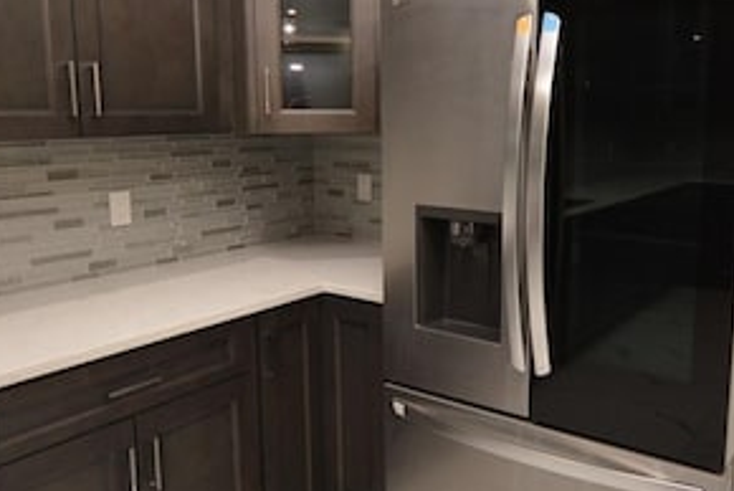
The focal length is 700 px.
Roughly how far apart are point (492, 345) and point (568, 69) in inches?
27.3

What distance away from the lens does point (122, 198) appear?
2.44 m

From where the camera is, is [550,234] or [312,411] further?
[312,411]

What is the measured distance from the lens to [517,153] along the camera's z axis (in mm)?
1503

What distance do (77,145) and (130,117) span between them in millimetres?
345

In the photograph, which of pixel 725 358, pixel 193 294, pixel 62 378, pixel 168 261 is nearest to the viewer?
pixel 725 358

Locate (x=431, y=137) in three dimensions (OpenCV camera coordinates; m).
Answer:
(0.17, -0.27, 1.71)

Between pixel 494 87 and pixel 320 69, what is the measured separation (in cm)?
86

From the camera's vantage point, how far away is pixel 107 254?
2428 millimetres

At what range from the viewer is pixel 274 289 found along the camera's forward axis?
7.28 ft

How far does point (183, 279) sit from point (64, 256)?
1.16 feet

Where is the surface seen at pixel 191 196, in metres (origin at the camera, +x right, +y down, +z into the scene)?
(-0.62, -0.19, 2.65)

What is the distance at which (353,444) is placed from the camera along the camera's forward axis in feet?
7.66

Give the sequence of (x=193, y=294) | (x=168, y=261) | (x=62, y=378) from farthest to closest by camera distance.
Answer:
(x=168, y=261), (x=193, y=294), (x=62, y=378)

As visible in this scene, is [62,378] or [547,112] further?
[62,378]

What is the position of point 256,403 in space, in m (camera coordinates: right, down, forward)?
(-0.31, 0.46, 2.17)

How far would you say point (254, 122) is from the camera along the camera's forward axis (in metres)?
2.24

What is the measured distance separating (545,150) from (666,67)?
304 mm

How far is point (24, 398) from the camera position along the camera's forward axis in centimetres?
164

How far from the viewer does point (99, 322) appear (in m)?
1.92

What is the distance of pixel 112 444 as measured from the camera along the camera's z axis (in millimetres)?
1830

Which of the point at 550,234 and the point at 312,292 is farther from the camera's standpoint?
the point at 312,292

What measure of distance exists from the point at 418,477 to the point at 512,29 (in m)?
1.22
